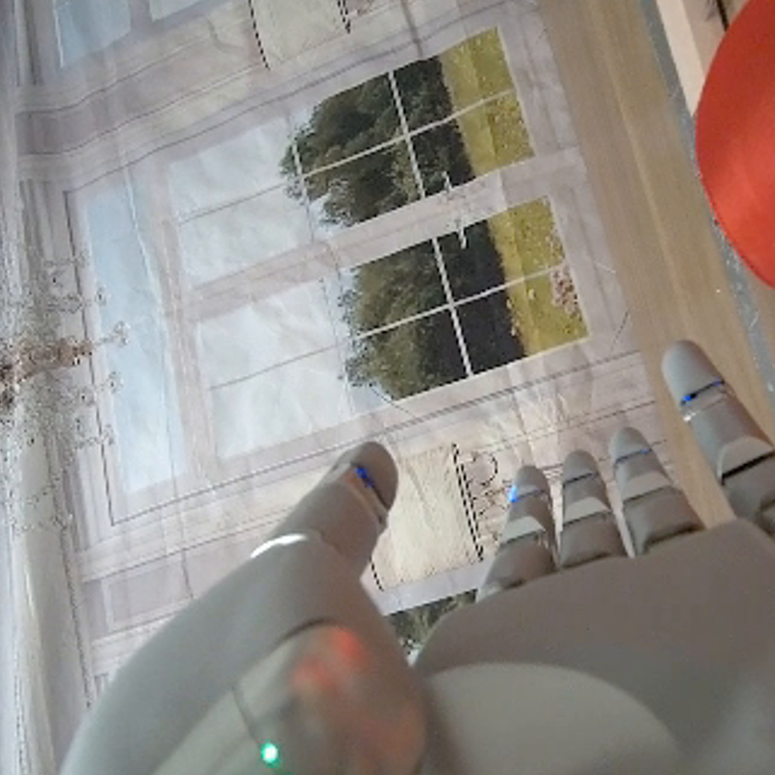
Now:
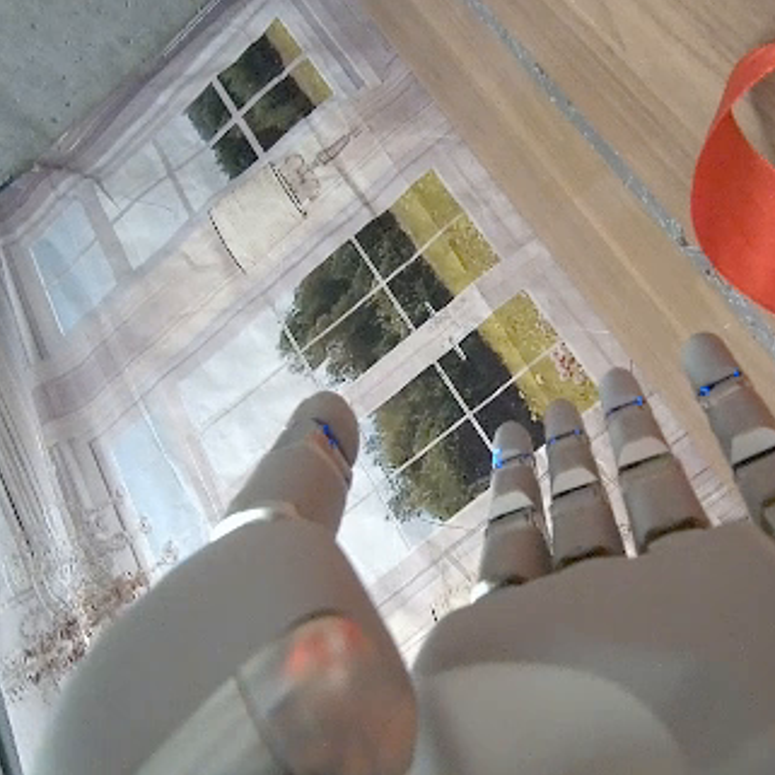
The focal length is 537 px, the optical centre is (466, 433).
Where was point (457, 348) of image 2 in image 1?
[460, 233]
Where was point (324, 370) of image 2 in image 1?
[321, 205]
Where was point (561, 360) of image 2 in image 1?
[559, 284]
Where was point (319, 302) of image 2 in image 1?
[336, 131]
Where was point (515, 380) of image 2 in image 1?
[507, 287]
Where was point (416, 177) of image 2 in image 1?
[476, 30]
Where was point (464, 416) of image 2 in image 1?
[446, 305]
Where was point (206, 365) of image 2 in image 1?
[202, 155]
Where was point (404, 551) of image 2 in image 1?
[346, 415]
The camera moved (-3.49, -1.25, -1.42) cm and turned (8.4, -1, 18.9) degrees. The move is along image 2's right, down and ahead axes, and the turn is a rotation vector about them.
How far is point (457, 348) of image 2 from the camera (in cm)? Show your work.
Match in image 1: (460, 233)
Lens distortion: small, but non-square pixels can throw off triangulation
Depth ≈ 61.3 cm
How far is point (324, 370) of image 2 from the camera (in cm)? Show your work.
Match in image 1: (321, 205)
Lens distortion: small, but non-square pixels can throw off triangulation
Depth ≈ 64.8 cm
